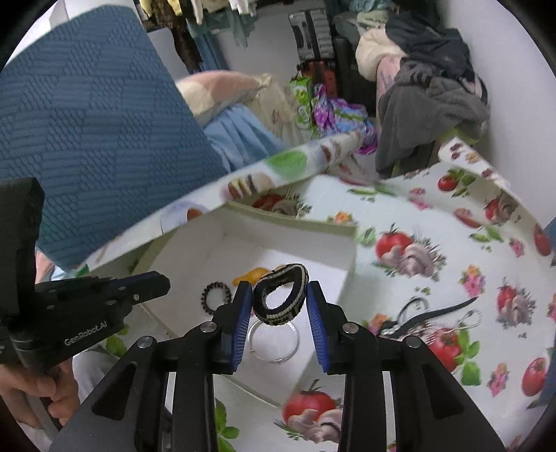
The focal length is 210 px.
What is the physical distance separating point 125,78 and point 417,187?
0.738 metres

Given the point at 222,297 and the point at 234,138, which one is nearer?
the point at 222,297

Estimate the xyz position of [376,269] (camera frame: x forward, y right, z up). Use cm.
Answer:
(27.1, 13.8, -5.1)

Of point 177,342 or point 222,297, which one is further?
point 222,297

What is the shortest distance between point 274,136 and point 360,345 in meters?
0.566

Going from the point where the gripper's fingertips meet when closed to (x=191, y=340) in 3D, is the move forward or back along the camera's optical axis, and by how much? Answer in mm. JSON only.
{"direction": "back", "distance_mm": 61}

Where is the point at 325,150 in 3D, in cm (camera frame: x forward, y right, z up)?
(44.6, 10.9, 18.2)

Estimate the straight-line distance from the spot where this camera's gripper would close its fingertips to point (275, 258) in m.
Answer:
0.195

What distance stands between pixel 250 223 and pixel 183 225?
3.98 inches

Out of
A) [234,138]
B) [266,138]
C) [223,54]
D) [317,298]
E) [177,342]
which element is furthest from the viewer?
[223,54]

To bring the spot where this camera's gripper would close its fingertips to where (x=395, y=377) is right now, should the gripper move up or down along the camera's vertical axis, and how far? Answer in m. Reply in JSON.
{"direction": "down", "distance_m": 0.018}

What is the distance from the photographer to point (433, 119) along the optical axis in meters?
0.406

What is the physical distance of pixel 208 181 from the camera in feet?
1.314

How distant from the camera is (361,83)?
1.018 meters

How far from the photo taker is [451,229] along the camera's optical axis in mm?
266

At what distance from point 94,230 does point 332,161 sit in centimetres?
48.8

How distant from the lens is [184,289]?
31.2cm

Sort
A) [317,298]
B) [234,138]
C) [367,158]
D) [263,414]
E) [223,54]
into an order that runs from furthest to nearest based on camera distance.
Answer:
[223,54], [367,158], [234,138], [263,414], [317,298]

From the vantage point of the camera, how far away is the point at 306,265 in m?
0.302

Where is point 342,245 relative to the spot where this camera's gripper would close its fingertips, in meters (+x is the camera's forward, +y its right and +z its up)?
(0.096, 0.071, 0.022)

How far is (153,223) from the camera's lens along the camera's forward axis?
225 mm

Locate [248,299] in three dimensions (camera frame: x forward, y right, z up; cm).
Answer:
(10.9, -1.5, -3.6)

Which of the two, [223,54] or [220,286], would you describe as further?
[223,54]

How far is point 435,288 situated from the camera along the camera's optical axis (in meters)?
0.229

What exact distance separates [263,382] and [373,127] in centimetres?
128.3

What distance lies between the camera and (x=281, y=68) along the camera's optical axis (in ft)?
5.559

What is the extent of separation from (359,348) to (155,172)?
1.161 feet
